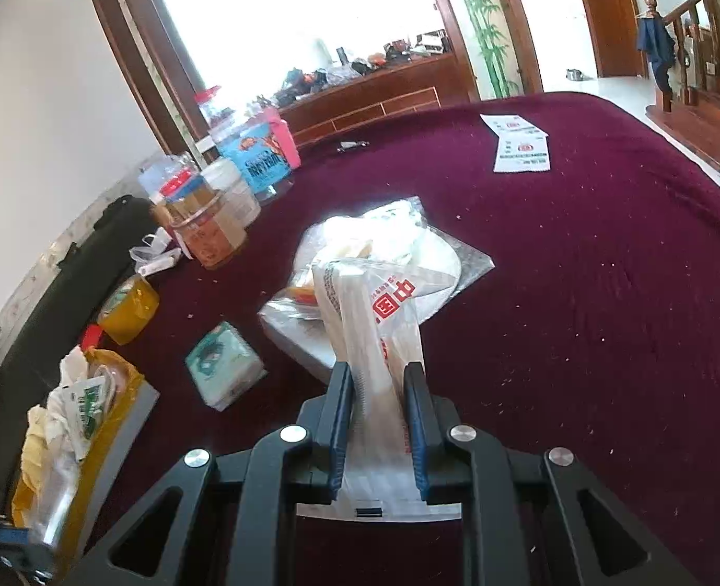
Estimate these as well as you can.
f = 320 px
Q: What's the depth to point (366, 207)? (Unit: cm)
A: 37.1 cm
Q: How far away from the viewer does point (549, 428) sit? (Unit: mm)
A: 131 mm
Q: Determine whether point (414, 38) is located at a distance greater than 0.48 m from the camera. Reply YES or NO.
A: YES
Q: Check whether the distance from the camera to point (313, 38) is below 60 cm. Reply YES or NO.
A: NO
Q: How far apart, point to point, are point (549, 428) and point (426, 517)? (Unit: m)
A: 0.084 m
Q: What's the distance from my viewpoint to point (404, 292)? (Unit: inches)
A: 5.4 in
